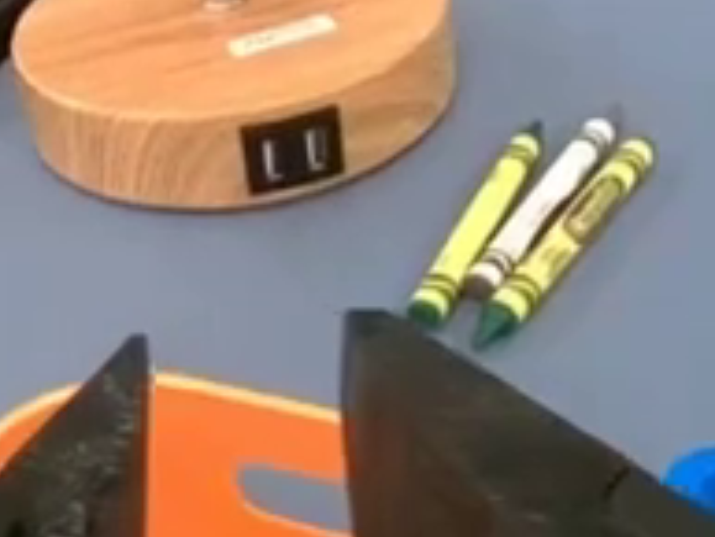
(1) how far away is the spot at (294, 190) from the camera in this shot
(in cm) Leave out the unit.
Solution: 33.8
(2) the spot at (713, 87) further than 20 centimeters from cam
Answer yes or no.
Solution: yes
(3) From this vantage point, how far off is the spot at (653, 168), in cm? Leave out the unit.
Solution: 34.2
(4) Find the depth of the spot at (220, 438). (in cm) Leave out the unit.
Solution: 20.0
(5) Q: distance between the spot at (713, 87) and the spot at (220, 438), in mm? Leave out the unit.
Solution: 225
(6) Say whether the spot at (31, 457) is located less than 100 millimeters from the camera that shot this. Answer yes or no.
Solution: yes
